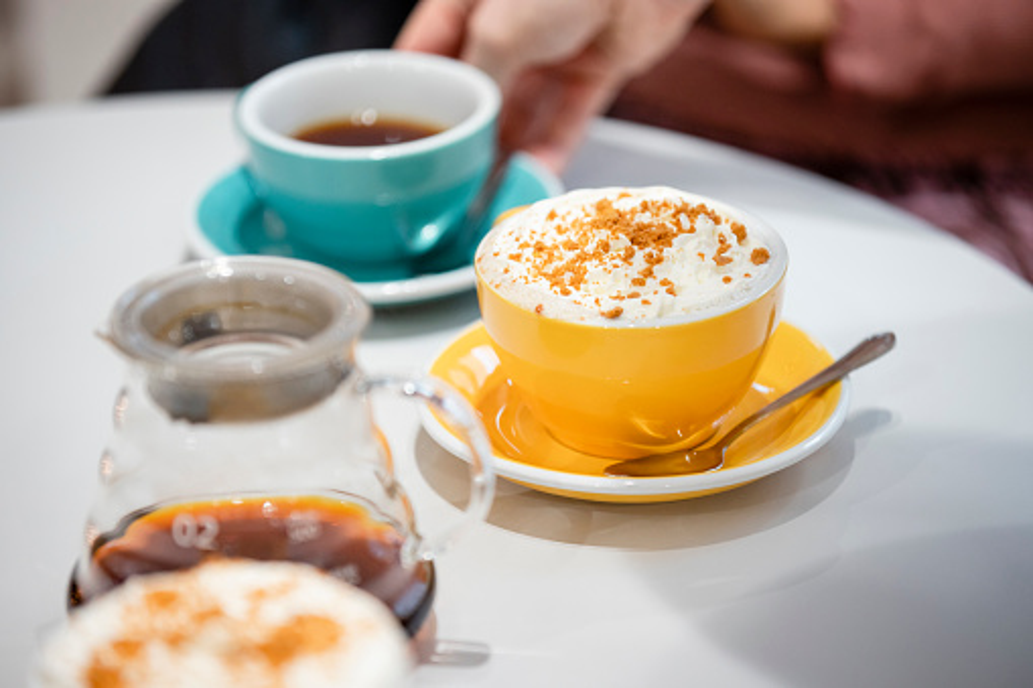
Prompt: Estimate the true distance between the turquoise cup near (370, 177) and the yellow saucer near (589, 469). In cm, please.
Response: About 20.0 cm, straight-line.

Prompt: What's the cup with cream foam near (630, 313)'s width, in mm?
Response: Around 100 mm across.

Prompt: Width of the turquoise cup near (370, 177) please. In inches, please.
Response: It measures about 4.3 in.

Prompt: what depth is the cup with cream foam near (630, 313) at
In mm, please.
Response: Maybe 541 mm.

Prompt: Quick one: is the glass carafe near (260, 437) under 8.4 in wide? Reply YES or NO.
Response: YES

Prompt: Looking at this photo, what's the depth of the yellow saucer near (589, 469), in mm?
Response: Looks like 574 mm.

